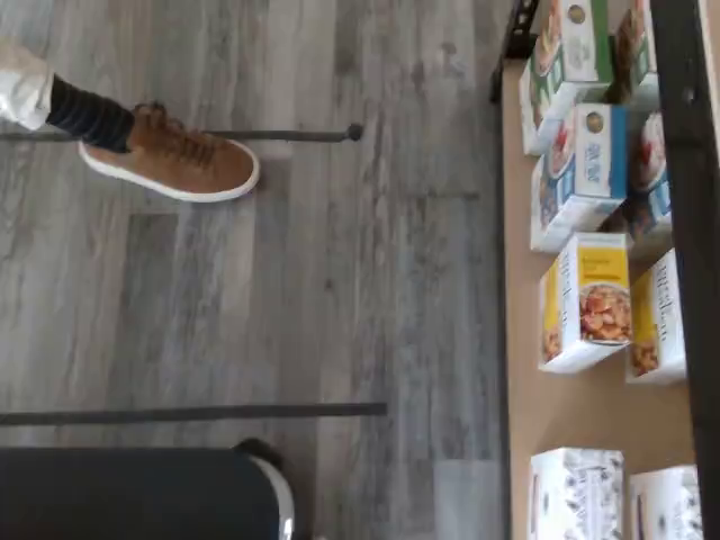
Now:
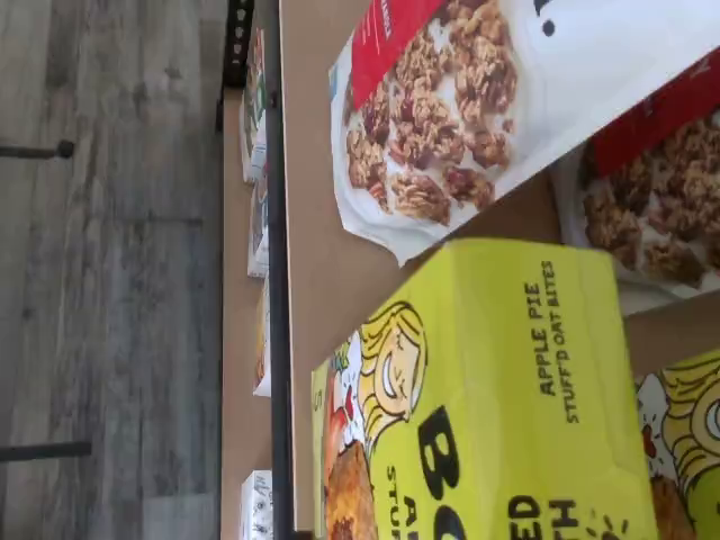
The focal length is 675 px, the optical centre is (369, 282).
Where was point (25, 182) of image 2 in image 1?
[322, 164]
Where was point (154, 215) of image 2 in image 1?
[434, 191]
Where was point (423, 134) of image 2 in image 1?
out of view
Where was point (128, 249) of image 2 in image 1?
[412, 224]
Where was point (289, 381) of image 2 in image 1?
out of view
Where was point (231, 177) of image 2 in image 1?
[511, 151]
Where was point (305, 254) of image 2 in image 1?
out of view
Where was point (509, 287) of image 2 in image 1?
out of view
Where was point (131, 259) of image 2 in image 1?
[414, 234]
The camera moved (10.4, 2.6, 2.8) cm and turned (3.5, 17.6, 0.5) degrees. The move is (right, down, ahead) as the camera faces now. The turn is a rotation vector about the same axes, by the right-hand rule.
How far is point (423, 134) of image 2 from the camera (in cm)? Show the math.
Same point in image 1: out of view, so can't triangulate
Depth: about 26.5 cm
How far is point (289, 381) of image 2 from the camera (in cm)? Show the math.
Same point in image 1: out of view, so can't triangulate
Depth: about 31.2 cm
